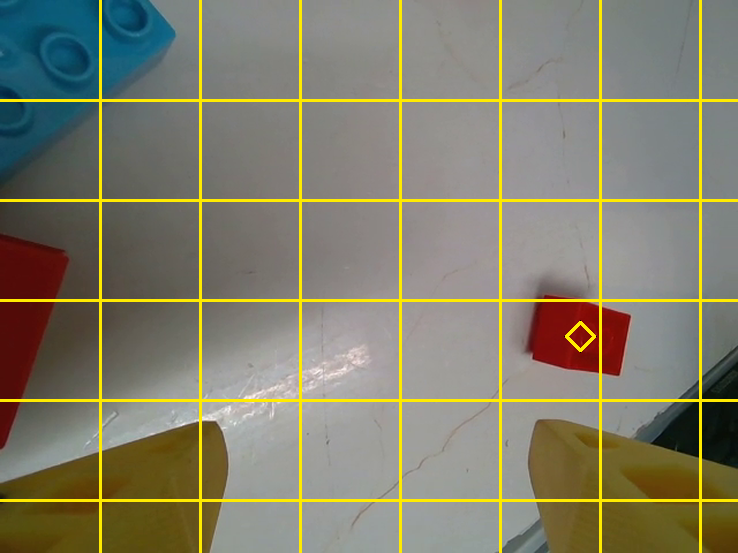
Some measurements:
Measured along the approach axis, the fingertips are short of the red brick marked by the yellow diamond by 107 millimetres.
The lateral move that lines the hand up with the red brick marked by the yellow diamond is 95 millimetres right.
